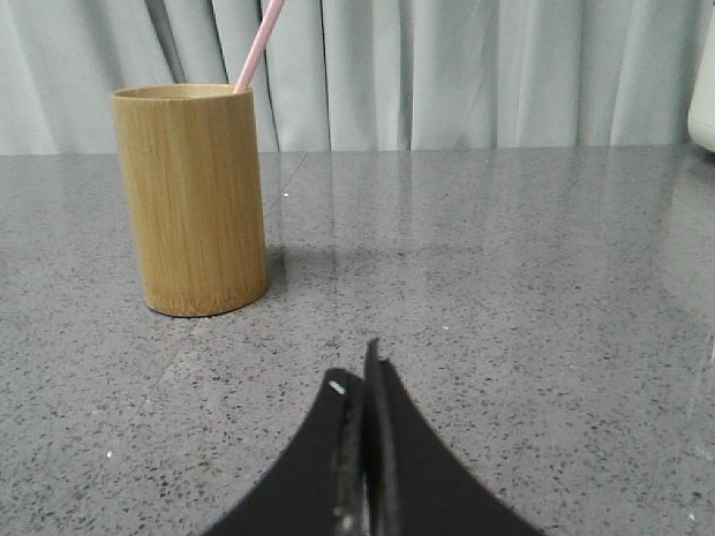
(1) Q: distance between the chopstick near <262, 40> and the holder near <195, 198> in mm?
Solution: 100 mm.
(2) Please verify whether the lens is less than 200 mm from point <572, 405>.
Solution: No.
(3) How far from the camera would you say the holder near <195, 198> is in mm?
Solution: 319 mm.
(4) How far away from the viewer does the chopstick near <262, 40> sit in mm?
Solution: 327 mm.
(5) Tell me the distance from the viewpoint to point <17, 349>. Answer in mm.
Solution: 323 mm.
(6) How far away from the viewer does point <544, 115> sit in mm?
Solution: 723 mm.
